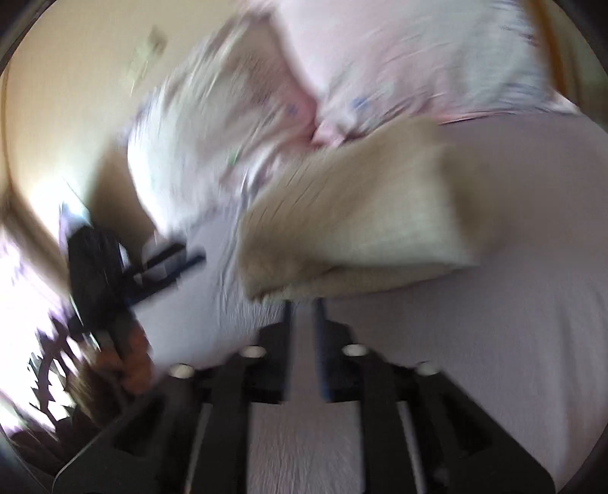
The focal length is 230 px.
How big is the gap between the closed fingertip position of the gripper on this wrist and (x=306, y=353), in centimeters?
6.0

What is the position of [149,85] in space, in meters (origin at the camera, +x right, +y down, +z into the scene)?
(-0.408, -0.430, 0.407)

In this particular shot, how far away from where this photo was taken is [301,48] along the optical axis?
256 mm

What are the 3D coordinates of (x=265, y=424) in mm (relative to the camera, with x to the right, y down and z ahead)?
(-29, 135, 140)

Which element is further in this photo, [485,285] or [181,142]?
[181,142]

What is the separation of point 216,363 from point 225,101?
1.253ft

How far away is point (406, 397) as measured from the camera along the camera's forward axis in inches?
2.70

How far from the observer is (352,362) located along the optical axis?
0.267ft

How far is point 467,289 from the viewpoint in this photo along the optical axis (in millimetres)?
131

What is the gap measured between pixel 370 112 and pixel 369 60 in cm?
8.0

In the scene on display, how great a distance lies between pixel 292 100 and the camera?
0.33 metres

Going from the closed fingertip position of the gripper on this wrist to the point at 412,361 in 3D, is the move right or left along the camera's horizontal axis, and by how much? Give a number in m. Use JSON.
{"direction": "right", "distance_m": 0.068}

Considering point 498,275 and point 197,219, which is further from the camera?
point 197,219

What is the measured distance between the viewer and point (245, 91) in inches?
12.31

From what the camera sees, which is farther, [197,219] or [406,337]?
[197,219]

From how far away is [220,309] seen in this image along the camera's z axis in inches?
10.15

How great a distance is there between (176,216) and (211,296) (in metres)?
0.31

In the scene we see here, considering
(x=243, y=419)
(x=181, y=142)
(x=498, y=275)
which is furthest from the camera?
(x=181, y=142)

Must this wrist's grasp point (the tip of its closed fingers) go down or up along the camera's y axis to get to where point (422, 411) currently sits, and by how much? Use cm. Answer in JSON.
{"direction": "down", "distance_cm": 1.9}

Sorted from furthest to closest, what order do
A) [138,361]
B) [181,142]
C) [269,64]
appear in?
[181,142]
[269,64]
[138,361]

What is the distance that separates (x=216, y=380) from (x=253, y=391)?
1.4 centimetres

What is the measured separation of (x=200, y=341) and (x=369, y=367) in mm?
226

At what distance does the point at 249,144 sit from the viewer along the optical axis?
36.5 centimetres

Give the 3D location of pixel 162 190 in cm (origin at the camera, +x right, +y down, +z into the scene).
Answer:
(-31.7, -12.9, 45.0)

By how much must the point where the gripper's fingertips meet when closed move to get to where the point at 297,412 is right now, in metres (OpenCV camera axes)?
(-0.005, 0.081, 0.009)

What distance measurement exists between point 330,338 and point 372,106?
30.9 cm

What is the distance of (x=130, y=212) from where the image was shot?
76.4 centimetres
